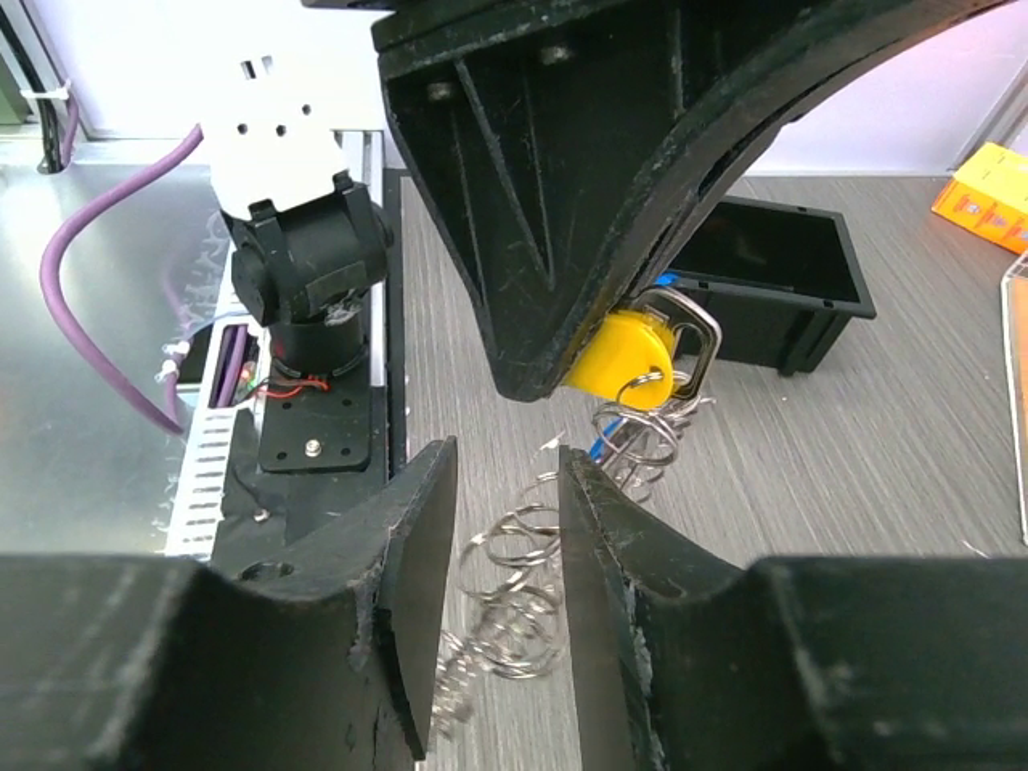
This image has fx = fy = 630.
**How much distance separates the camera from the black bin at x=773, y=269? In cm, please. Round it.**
Roughly 54 centimetres

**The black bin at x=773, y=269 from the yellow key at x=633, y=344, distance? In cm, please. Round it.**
Roughly 46 centimetres

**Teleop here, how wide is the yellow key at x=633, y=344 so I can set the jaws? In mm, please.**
Roughly 20 millimetres

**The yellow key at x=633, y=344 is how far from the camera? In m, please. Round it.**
Roughly 0.13 metres

